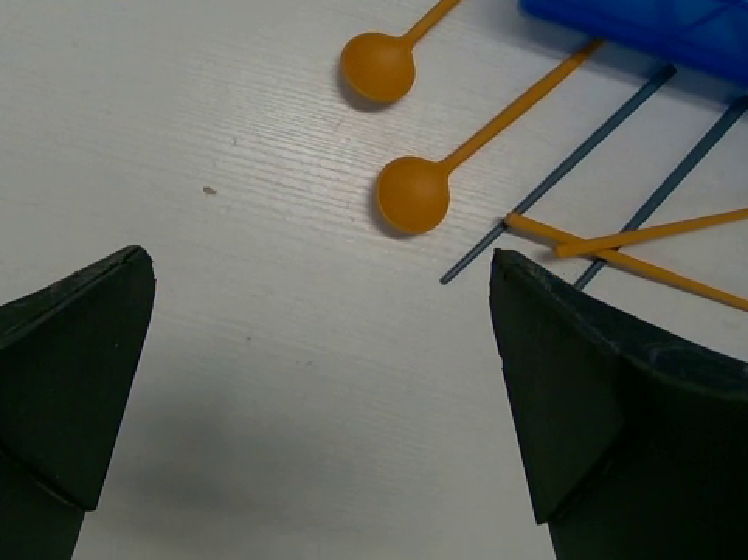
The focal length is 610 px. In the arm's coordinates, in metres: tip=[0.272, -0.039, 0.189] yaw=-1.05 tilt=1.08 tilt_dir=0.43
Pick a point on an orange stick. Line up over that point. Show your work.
Orange stick: pixel (519, 222)
Spot straight below the gripper: (279, 285)
Error right in the picture: about 0.127 m
Error up in the picture: about 0.034 m
Picture right, in the arm's axes = (cos(yaw), sin(yaw)) = (cos(-1.05), sin(-1.05)) = (0.498, -0.867)
Picture up, in the arm's axes = (-sin(yaw), cos(yaw)) = (0.867, 0.498)
Move = error right * picture right + error up * picture up = 0.127 * (0.498, -0.867) + 0.034 * (0.867, 0.498) = (0.093, -0.093) m
Goal = tip + move = (0.272, -0.039) + (0.093, -0.093) = (0.365, -0.132) m
Length of the move = sqrt(0.093^2 + (-0.093)^2) = 0.132 m
Lined up already (within 0.02 m)? 0.132 >= 0.02, so no
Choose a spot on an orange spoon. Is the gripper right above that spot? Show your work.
Orange spoon: pixel (377, 59)
Spot straight below the gripper: (279, 285)
Error right in the picture: about 0.047 m
Error up in the picture: about 0.117 m
Picture right, in the arm's axes = (cos(yaw), sin(yaw)) = (cos(-1.05), sin(-1.05)) = (0.498, -0.867)
Picture up, in the arm's axes = (-sin(yaw), cos(yaw)) = (0.867, 0.498)
Move = error right * picture right + error up * picture up = 0.047 * (0.498, -0.867) + 0.117 * (0.867, 0.498) = (0.125, 0.018) m
Goal = tip + move = (0.272, -0.039) + (0.125, 0.018) = (0.397, -0.021) m
Length of the move = sqrt(0.125^2 + 0.018^2) = 0.126 m
Lined up (within 0.02 m)? 0.126 >= 0.02, so no
